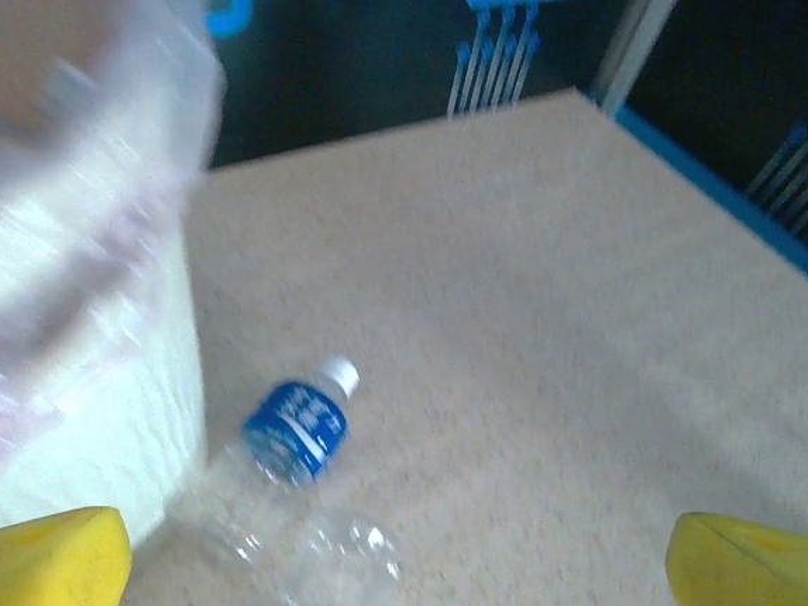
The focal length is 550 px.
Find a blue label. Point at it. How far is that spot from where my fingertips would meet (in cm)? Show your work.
Where the fingertips would meet: at (396, 538), depth: about 9.3 cm
Blue label: at (296, 426), depth: about 35.9 cm
Forward = object depth - fingertip depth = 35.9 - 9.3 = 26.6 cm
Right of the fingertips: about -6.2 cm
Down from the fingertips: about 2.4 cm
Total distance = sqrt(forward^2 + right^2 + down^2) = sqrt(26.6^2 + (-6.2)^2 + 2.4^2) = 27.4 cm
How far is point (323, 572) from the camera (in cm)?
36.7
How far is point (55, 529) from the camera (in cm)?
8.0
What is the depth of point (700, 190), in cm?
69.4
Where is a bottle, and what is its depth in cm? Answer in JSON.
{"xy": [343, 571], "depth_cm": 36.9}
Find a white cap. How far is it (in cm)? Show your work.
Location: (337, 369)
Opposite edges: (326, 359), (357, 387)
Span in the image = sqrt((357 - 326)^2 + (387 - 359)^2) = 42 px
Actual span: about 3.1 cm
Distance = focal length * actual span / span in the image = 550 * 3.1 / 42 = 40.6 cm
